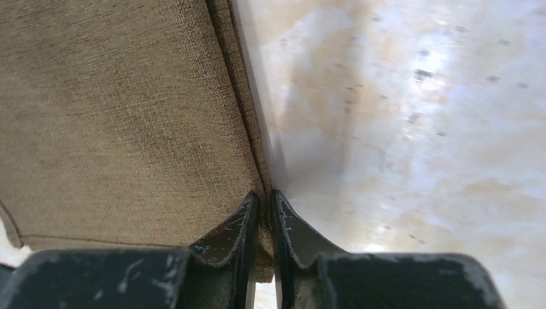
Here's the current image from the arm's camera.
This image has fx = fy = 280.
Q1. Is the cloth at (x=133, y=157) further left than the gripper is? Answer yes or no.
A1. Yes

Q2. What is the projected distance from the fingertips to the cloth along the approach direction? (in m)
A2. 0.022 metres

